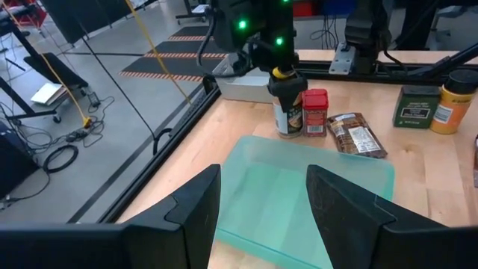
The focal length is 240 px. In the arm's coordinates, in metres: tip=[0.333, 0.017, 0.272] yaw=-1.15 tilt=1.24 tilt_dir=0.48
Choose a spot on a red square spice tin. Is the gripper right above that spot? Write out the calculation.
Red square spice tin: pixel (315, 112)
Where the gripper would land: below the image
Gap right in the image ≈ 0.103 m
Gap up in the image ≈ 0.319 m
Image right, in the arm's axes = (cos(yaw), sin(yaw)) = (cos(-1.15), sin(-1.15)) = (0.408, -0.913)
Image up, in the arm's axes = (-sin(yaw), cos(yaw)) = (0.913, 0.408)
Move = gap right × image right + gap up × image up = 0.103 × (0.408, -0.913) + 0.319 × (0.913, 0.408) = (0.333, 0.036) m
Target = tip + move = (0.333, 0.017) + (0.333, 0.036) = (0.666, 0.053) m
Length of the move = √(0.333² + 0.036²) = 0.335 m
Lined up (within 0.02 m)? 0.335 ≥ 0.02, so no
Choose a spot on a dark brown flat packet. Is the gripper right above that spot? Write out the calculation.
Dark brown flat packet: pixel (357, 134)
Where the gripper would land: below the image
Gap right in the image ≈ 0.184 m
Gap up in the image ≈ 0.302 m
Image right, in the arm's axes = (cos(yaw), sin(yaw)) = (cos(-1.15), sin(-1.15)) = (0.408, -0.913)
Image up, in the arm's axes = (-sin(yaw), cos(yaw)) = (0.913, 0.408)
Move = gap right × image right + gap up × image up = 0.184 × (0.408, -0.913) + 0.302 × (0.913, 0.408) = (0.351, -0.045) m
Target = tip + move = (0.333, 0.017) + (0.351, -0.045) = (0.684, -0.028) m
Length of the move = √(0.351² + (-0.045)²) = 0.354 m
Lined up (within 0.02 m)? 0.354 ≥ 0.02, so no
